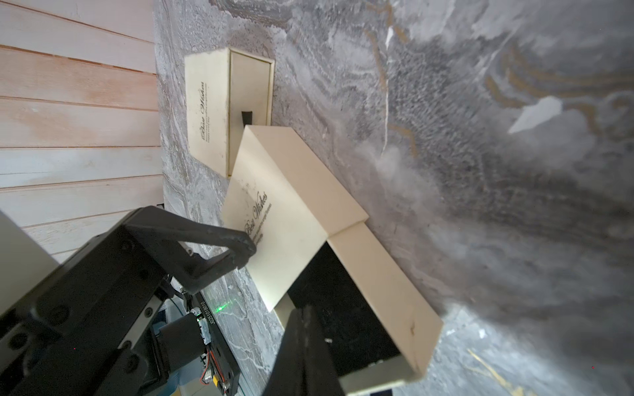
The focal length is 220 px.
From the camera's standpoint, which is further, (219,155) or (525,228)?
(219,155)

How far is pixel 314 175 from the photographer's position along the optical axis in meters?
0.12

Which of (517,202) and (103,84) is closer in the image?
(517,202)

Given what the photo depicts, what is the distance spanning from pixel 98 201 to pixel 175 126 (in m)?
0.28

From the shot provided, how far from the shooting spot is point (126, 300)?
0.12 m

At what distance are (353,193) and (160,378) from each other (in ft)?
1.08

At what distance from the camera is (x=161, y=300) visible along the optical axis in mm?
147

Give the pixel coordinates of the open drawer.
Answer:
(356, 319)

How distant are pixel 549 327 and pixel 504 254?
0.081 feet

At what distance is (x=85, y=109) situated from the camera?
393mm

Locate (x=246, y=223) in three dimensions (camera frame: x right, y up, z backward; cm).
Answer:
(-3.8, -1.7, -14.6)

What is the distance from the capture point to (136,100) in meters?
0.43

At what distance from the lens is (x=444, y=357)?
10.2 cm

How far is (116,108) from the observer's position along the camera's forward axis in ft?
1.38

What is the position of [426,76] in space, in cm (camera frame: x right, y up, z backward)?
(5.1, 4.6, -9.1)

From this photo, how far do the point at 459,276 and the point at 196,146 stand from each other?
198mm

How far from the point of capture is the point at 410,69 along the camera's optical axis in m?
0.10

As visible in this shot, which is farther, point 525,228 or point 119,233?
point 119,233
